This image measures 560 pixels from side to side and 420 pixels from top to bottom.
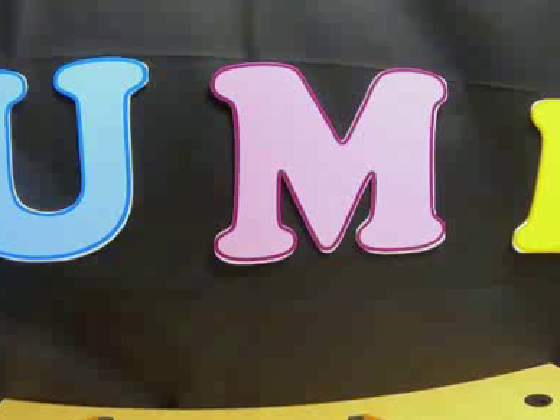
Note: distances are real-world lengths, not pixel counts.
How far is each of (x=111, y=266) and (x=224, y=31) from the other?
41.9 centimetres

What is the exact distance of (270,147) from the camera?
0.636 meters

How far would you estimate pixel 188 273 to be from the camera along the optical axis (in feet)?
2.137

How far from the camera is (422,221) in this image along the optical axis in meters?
0.689

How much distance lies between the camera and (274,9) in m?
0.623

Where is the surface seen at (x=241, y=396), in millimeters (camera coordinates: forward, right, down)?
(703, -58, 348)

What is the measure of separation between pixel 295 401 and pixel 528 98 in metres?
0.706

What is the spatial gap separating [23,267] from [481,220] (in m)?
0.719

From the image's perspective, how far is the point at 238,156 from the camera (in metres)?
0.631

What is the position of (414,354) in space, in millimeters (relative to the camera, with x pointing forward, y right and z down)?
(730, 234, 276)

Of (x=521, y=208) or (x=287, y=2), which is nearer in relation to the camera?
(x=287, y=2)

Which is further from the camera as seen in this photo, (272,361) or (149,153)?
(272,361)

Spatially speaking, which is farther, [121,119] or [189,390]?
[189,390]

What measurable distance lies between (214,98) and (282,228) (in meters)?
0.229

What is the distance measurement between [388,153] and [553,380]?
597 mm

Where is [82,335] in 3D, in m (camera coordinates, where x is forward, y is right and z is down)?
(0.641, -0.300, 0.220)

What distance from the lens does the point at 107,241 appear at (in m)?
0.618

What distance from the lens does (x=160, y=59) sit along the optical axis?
0.604m

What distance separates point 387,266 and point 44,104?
576 millimetres

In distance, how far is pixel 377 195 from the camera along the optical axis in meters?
0.672

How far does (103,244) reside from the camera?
0.617m
